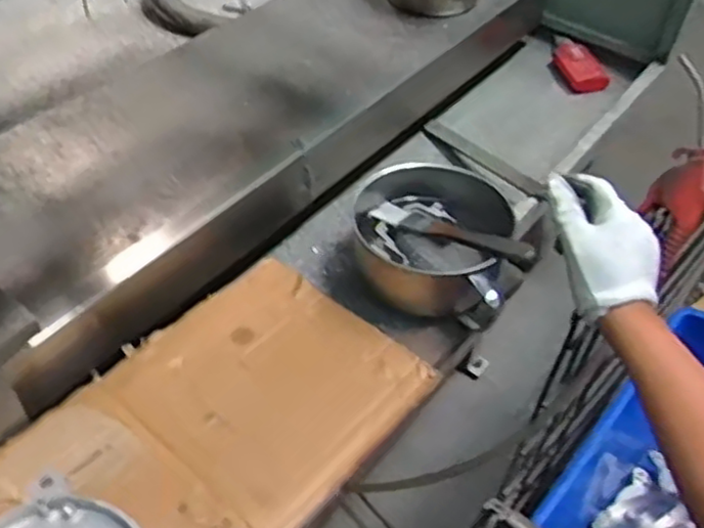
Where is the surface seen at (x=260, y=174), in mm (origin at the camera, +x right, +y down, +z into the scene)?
(-93, -91, 723)

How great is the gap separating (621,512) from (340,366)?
2.449 ft

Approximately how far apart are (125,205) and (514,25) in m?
0.71

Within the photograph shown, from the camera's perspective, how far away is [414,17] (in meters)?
0.95

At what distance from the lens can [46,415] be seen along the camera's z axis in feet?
1.87

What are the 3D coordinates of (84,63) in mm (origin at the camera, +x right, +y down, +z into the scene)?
(-390, -292, 1034)

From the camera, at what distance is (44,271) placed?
595 mm

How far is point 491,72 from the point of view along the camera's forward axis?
3.586 feet

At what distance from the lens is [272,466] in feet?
1.78

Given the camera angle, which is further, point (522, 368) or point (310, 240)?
point (522, 368)

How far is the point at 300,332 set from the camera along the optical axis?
63.6 centimetres

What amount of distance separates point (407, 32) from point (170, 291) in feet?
1.59

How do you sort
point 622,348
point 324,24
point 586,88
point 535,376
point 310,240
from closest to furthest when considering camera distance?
point 622,348 < point 310,240 < point 324,24 < point 586,88 < point 535,376

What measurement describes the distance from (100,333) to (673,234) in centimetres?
54.2

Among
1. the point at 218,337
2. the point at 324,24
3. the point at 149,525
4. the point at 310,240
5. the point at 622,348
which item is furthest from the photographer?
the point at 324,24

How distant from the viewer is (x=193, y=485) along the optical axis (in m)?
0.53

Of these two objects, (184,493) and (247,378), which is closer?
(184,493)

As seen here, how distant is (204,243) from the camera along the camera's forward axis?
0.67m

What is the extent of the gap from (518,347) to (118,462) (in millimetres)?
1132

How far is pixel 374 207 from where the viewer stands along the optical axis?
0.71m

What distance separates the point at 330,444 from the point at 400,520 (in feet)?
2.77

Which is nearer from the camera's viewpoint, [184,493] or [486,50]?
[184,493]

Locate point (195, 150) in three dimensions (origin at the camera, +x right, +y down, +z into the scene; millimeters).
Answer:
(-162, -118, 737)
